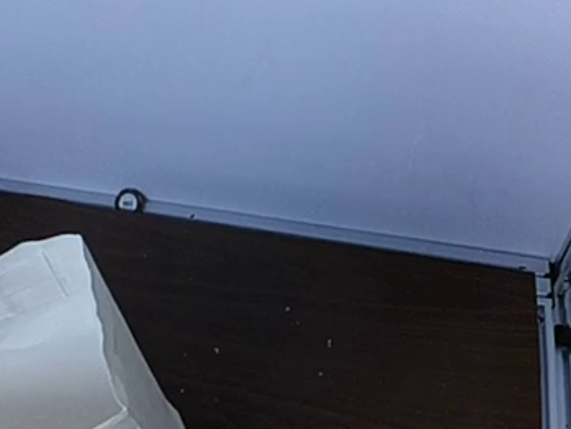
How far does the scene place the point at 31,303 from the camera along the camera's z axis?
1.029ft

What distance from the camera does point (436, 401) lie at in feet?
1.618

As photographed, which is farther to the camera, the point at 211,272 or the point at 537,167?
the point at 211,272

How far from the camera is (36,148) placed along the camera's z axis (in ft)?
2.285

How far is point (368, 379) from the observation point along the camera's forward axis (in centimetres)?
51.6

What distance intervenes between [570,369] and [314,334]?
0.919ft

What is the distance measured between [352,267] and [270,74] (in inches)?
9.00

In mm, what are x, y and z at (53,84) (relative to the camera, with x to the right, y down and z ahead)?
(-279, -154, 613)

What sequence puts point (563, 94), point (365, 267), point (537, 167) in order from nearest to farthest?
point (563, 94)
point (537, 167)
point (365, 267)

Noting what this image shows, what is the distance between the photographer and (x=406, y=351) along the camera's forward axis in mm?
534

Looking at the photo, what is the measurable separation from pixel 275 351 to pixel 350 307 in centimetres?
9.4

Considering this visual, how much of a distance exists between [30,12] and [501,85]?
0.500 metres

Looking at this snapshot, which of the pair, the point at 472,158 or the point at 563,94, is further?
the point at 472,158

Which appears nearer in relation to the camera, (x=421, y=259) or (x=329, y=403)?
(x=329, y=403)

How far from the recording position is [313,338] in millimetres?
551

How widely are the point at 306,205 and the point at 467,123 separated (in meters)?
0.216

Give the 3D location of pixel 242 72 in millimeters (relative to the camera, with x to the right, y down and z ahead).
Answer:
(-44, -141, 544)

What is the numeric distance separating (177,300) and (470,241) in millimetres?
343

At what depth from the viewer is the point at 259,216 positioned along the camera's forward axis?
0.681 m

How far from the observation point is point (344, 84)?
526mm

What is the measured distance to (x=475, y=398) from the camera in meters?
0.492

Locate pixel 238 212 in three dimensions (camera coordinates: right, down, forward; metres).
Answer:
(-0.059, -0.003, 0.688)

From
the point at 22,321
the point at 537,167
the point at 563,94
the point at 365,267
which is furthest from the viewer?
the point at 365,267
